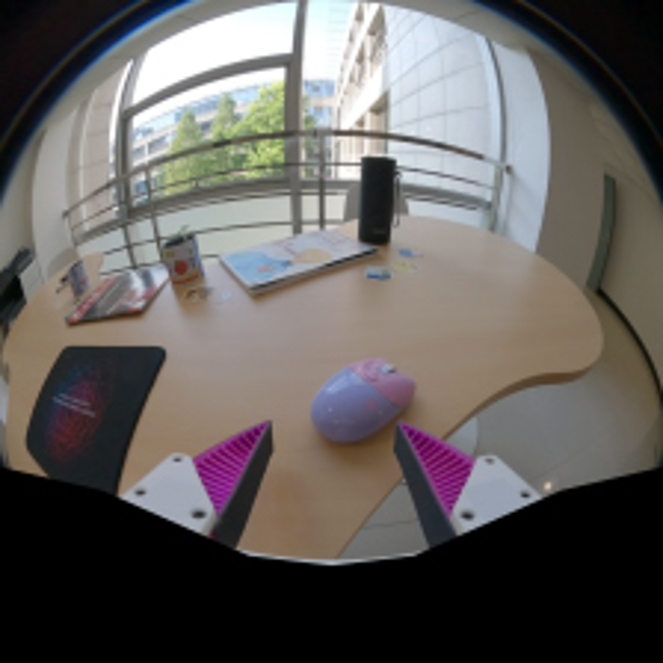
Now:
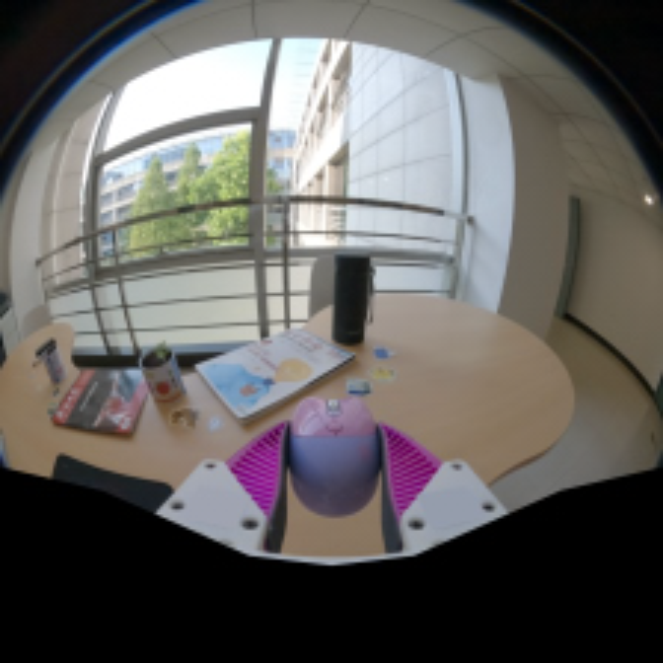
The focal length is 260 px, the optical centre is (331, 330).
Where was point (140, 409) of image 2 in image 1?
[156, 293]
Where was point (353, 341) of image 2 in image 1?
[379, 241]
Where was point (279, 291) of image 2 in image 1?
[315, 219]
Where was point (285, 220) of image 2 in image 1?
[321, 153]
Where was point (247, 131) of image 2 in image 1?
[281, 79]
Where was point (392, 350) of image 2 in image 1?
[417, 251]
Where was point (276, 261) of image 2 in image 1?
[312, 191]
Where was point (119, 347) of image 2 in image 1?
hidden
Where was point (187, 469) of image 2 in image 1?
[188, 332]
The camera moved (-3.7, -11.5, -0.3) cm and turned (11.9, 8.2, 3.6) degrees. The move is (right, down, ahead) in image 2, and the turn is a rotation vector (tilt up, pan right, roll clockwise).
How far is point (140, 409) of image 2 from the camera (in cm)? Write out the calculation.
Match in image 1: (156, 293)
Lens distortion: too large to triangulate
Depth by eye ≈ 36.0 cm
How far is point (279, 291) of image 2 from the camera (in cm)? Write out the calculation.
Match in image 1: (315, 219)
Lens distortion: too large to triangulate
Depth by eye ≈ 174.2 cm
